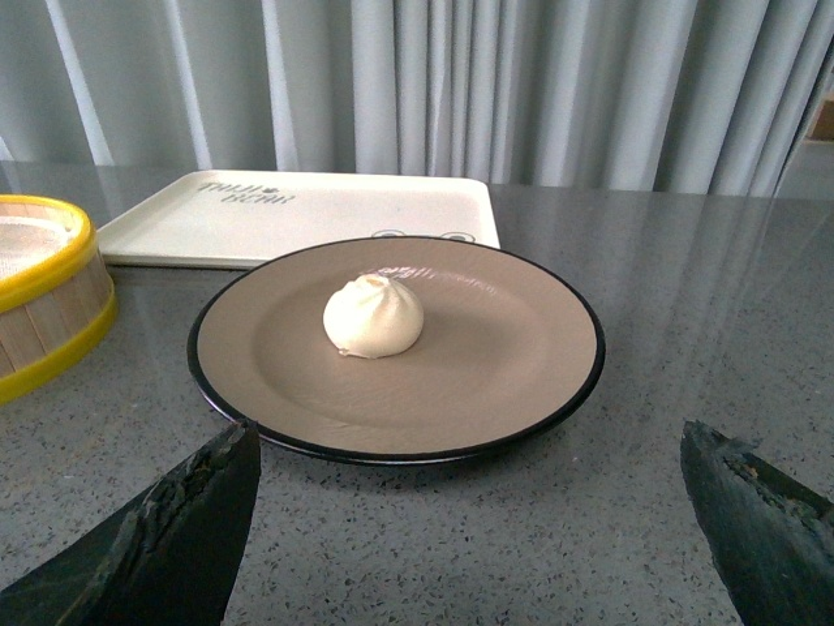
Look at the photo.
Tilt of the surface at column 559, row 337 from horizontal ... 28°
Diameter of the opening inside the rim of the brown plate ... 0.204 meters
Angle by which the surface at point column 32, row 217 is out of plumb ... 10°
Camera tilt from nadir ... 61°
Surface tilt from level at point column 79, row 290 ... 88°
